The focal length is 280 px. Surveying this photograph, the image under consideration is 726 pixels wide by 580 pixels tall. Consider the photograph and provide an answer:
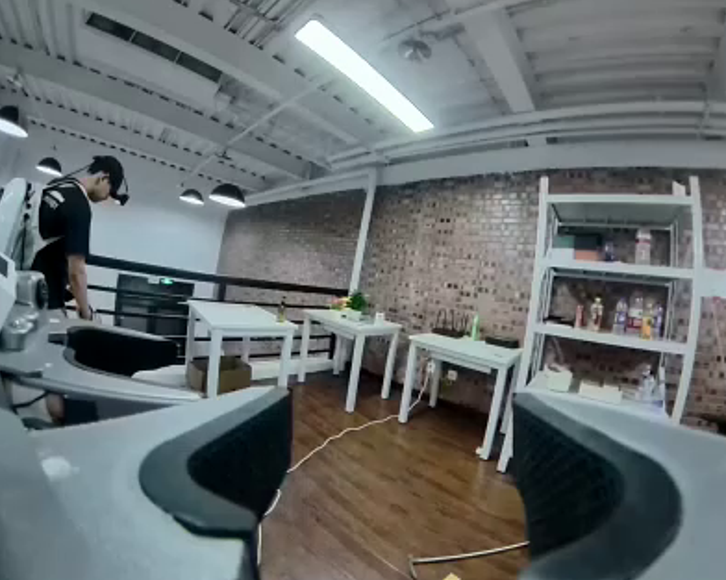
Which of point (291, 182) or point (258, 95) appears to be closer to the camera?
point (258, 95)

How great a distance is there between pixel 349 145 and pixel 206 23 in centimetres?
208.1

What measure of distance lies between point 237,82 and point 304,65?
2.620 feet

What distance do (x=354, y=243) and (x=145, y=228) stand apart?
16.381 ft

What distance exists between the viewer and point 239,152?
3608 millimetres

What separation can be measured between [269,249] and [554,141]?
4748 millimetres

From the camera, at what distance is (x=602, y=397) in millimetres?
1270

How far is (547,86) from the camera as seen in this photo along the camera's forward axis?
1.604 metres

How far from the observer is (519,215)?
2158mm

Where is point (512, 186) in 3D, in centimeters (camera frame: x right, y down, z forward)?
(135.9, -93.3, 220.4)

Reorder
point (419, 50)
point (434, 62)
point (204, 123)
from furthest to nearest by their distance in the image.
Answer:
1. point (204, 123)
2. point (434, 62)
3. point (419, 50)

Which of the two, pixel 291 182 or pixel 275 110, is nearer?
pixel 275 110

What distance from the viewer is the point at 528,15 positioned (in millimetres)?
1057

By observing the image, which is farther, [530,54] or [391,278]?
[391,278]

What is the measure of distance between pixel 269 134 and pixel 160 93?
1551mm

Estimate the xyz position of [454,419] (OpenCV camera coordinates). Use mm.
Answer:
(786, 1176, 2332)

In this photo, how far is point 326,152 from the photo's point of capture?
10.969 feet

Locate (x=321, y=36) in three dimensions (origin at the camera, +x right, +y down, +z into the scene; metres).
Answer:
(-0.264, -1.318, 1.122)

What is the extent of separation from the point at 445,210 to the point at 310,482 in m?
2.535

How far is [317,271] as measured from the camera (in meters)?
4.035

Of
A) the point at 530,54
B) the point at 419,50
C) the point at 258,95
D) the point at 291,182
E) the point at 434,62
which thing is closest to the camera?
the point at 419,50

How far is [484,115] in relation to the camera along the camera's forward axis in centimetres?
224.7

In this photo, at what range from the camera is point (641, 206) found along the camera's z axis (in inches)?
44.74
